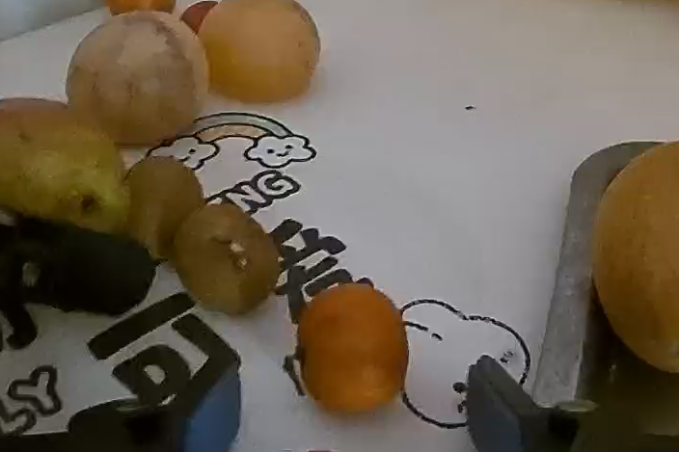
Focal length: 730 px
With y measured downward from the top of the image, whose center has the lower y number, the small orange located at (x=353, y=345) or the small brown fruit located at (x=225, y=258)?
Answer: the small brown fruit
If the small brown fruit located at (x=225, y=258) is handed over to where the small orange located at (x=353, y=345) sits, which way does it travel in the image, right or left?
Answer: right
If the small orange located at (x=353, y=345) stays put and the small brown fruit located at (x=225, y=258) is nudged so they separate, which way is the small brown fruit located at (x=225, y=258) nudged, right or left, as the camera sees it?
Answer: left
